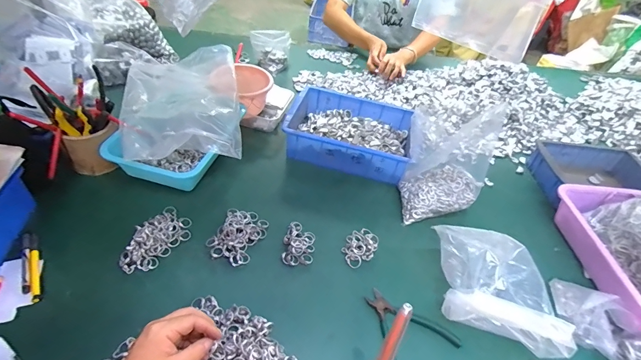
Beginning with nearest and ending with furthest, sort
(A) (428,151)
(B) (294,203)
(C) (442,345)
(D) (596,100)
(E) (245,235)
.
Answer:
1. (C) (442,345)
2. (E) (245,235)
3. (B) (294,203)
4. (A) (428,151)
5. (D) (596,100)

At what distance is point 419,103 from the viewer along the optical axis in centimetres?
87.9

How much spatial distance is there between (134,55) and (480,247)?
1.013 meters

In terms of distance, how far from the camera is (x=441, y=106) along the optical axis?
0.876m

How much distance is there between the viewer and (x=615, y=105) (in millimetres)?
1020

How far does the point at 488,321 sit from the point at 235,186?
1.700 ft

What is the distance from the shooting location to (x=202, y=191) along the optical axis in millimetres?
681

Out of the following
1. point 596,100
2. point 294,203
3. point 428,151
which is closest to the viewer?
point 294,203

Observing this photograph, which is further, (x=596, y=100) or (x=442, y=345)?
(x=596, y=100)

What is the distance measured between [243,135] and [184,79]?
0.189 m

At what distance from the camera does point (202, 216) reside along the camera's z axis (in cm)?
62.7

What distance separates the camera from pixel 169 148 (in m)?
0.614

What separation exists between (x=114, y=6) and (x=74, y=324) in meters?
0.912

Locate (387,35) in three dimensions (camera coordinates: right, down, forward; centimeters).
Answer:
(25.3, -54.1, 123.4)

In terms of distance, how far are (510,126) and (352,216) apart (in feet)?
1.801

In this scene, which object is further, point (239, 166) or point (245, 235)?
point (239, 166)

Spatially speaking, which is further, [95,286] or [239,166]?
[239,166]

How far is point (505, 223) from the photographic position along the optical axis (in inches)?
27.69

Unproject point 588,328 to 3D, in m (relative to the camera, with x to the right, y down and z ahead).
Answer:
(0.413, 0.229, 0.507)

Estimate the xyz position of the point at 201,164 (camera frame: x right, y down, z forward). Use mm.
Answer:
(-223, -28, 614)

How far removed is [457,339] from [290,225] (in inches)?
12.85

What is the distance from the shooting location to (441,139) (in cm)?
84.5

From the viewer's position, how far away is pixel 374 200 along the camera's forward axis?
2.342ft
